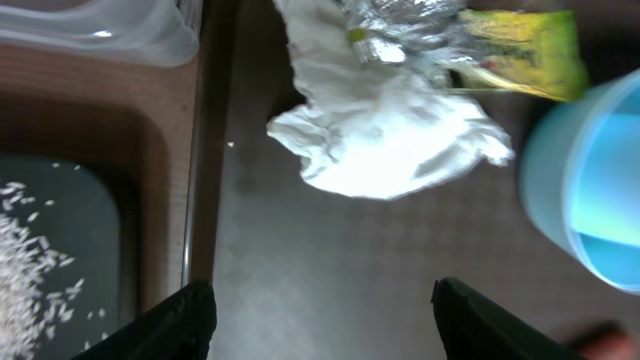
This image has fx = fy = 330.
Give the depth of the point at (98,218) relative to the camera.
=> 0.165 meters
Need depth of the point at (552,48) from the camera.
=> 0.178 meters
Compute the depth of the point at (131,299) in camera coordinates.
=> 0.175 meters
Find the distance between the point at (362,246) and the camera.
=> 0.192 meters
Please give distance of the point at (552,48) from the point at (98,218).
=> 0.260 meters
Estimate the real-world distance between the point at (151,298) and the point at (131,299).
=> 0.010 meters
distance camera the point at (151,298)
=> 0.177 meters
